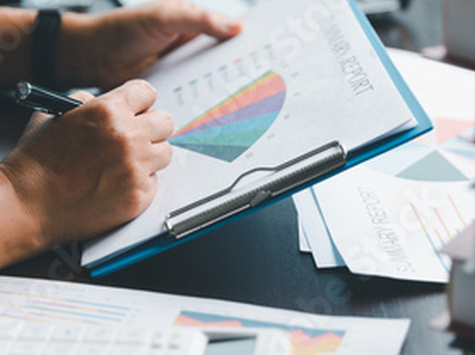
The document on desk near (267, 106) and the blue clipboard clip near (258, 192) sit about 8.3 centimeters from each other.
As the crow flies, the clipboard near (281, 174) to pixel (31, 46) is 31.0 centimeters.
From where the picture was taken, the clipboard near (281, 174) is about 69.9 centimeters away.
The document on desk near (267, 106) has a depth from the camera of 76.5 centimeters.
